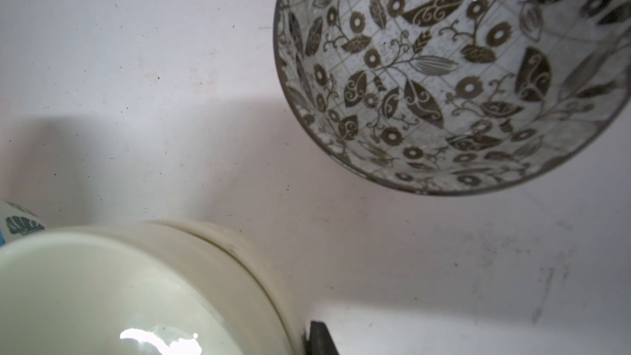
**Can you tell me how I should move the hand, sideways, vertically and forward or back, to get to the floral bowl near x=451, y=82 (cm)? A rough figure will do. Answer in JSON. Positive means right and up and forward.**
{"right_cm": 8, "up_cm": 8, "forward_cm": 7}

